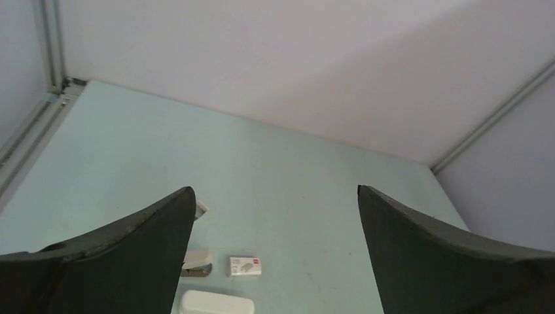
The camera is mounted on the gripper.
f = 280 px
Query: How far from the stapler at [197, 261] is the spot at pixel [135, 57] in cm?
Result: 47.7 cm
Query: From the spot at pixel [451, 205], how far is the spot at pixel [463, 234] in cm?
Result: 99.0 cm
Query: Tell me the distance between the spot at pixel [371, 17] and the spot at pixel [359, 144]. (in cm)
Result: 40.0 cm
